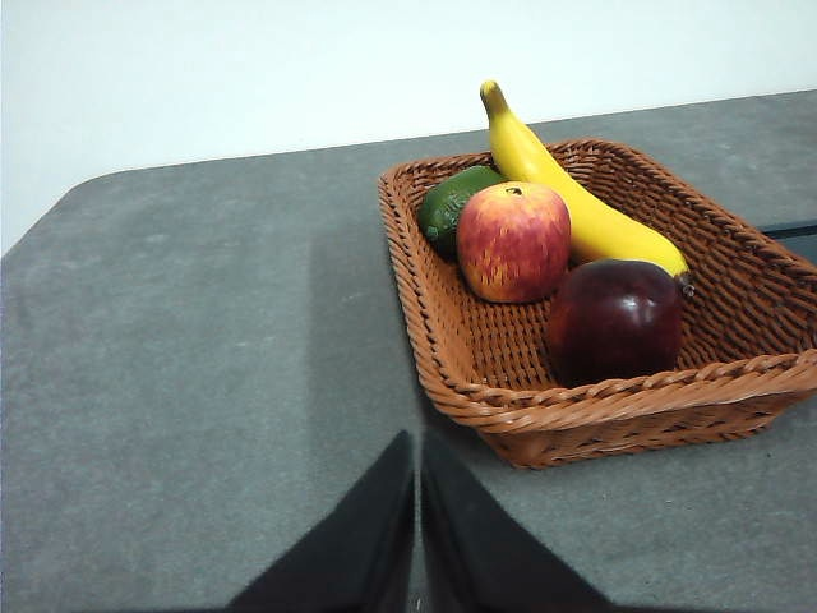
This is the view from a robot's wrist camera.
If the gripper traveled in a straight line from the camera to each object, which trip would be longer, the dark maroon plum located at (614,325) or the green fruit located at (438,216)?
Answer: the green fruit
Laying a cloth over one half of the frame, left or right, which half leaves the yellow banana located at (603,233) uncovered?
Answer: left
In top-left-origin pixel coordinates, would checking whether the y of the red-orange apple-like fruit located at (515,222) exceeds the y of the dark maroon plum located at (614,325) return true?
Answer: no
From the viewpoint of someone facing the lens, which side is the green fruit located at (438,216) on when compared to the dark maroon plum located at (614,325), left or right?
Answer: right
With the camera turning leftward, would whatever is at the centre of the current view leave the shot earlier or later than the dark maroon plum located at (614,325)?
Answer: later
Sorting detections by x descending, would the brown wicker basket located at (747,363) come after or before an object sitting exactly at the image centre?
Answer: before
